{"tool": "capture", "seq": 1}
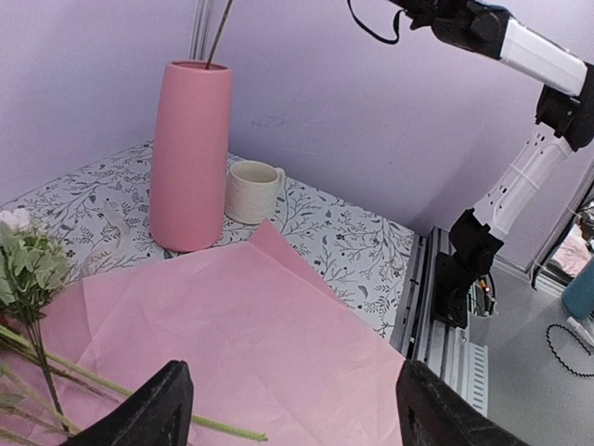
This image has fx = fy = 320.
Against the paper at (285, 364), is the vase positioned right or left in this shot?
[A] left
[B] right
A
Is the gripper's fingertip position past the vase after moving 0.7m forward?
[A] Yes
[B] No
A
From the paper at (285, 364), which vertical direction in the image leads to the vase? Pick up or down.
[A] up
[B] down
A
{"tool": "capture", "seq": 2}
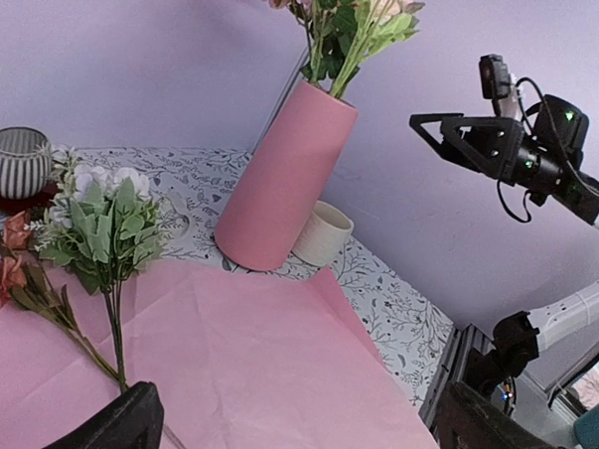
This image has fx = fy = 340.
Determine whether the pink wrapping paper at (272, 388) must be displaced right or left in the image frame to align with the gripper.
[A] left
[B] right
B
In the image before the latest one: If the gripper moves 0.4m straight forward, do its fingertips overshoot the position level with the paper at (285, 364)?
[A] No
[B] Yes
B
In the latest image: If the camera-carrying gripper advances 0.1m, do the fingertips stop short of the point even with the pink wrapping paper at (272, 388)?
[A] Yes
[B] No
A
